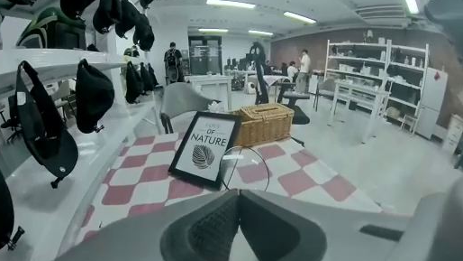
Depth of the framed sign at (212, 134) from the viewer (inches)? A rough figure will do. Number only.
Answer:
15
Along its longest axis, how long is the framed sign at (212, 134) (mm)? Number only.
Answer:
207
